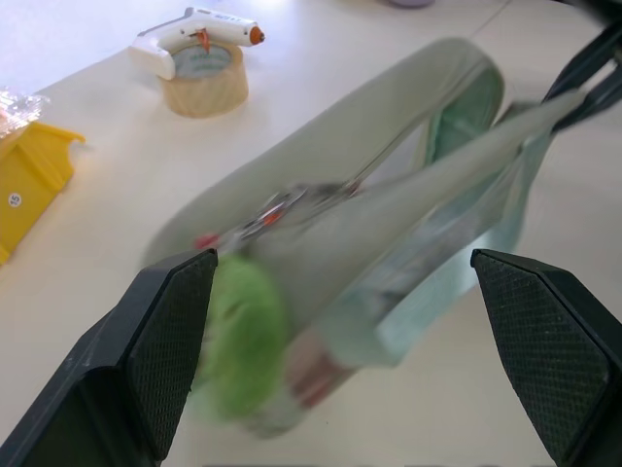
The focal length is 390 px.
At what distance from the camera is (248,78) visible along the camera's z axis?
0.487m

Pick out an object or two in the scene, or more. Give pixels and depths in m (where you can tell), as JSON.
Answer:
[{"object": "white glue gun", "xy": [198, 24], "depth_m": 0.419}, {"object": "green plush keychain", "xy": [243, 336]}]

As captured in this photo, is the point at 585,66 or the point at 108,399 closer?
the point at 108,399

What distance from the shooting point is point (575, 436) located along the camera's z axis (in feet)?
0.212

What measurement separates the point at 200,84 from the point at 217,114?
40mm

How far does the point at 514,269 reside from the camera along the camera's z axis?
3.38 inches

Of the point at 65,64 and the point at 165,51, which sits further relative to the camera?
the point at 65,64

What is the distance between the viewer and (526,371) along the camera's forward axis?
0.078 metres

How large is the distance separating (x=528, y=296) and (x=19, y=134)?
0.375 metres

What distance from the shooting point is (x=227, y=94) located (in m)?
0.432

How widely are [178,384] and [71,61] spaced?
0.609m

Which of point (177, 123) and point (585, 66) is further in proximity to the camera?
point (177, 123)

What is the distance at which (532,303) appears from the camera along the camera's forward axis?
78 mm

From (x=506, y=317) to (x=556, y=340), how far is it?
18 mm

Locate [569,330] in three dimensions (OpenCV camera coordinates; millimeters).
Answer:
(45, 17, 67)

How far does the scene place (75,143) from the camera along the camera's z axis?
0.424 meters

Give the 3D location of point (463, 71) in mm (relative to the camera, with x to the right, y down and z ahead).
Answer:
(77, -83, 192)

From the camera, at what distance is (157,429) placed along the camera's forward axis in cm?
6.6
